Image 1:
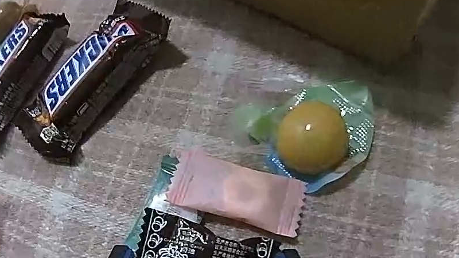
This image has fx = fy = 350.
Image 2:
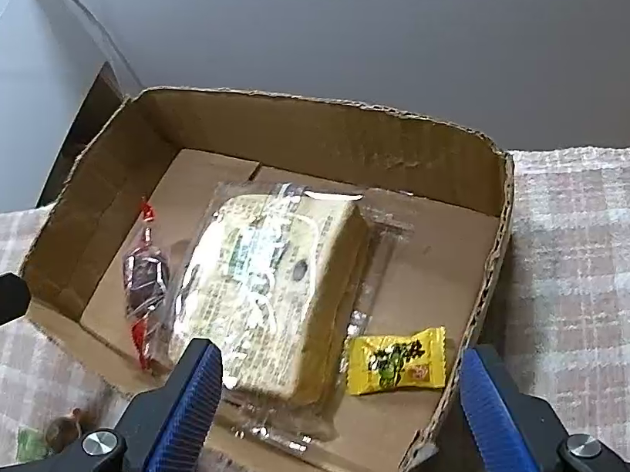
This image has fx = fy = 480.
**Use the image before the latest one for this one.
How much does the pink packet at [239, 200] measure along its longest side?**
Roughly 5.0 cm at its longest.

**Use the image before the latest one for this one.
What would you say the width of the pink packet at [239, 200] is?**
About 2.0 cm across.

